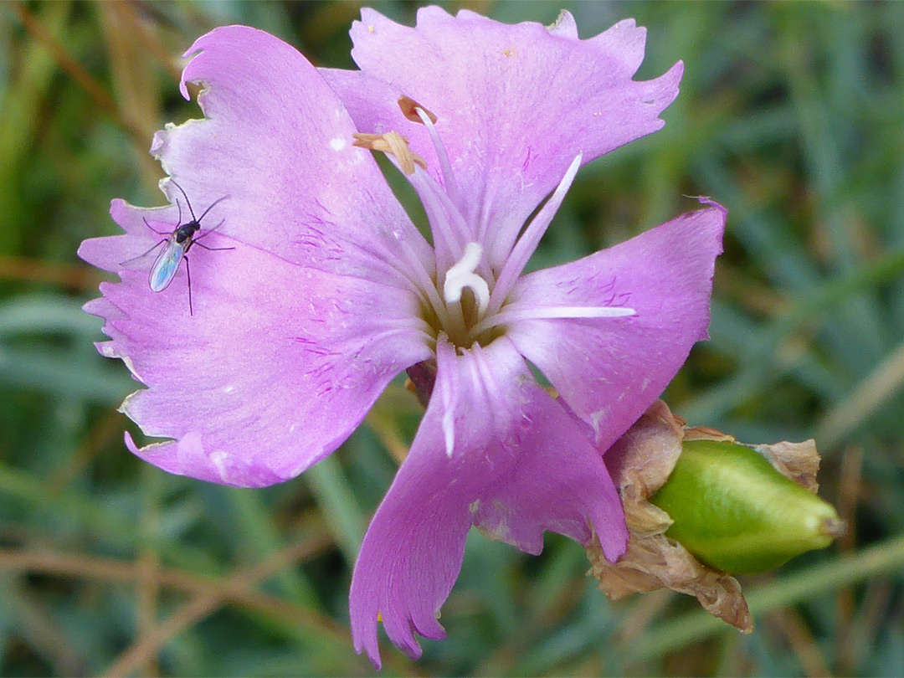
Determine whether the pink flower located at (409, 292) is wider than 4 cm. no
